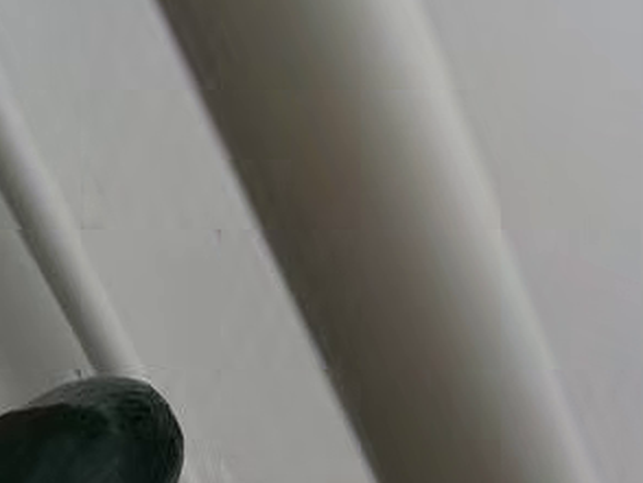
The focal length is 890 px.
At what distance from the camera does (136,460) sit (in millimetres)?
86

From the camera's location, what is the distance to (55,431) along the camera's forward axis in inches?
3.05

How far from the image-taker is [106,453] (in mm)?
80

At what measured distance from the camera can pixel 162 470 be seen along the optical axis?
0.095m

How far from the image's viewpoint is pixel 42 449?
0.074 m
